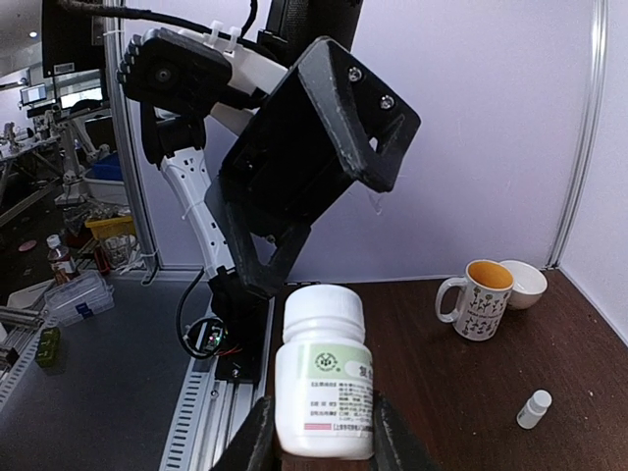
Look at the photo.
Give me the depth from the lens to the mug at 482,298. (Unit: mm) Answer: Around 477 millimeters.
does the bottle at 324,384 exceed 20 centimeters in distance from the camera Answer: No.
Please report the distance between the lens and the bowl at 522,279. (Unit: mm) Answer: Around 589 millimeters.
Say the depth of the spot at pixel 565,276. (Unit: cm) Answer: Around 66.8 centimeters.
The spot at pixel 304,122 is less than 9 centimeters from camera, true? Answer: No.
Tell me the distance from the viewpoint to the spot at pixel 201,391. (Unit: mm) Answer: Around 436 millimeters.
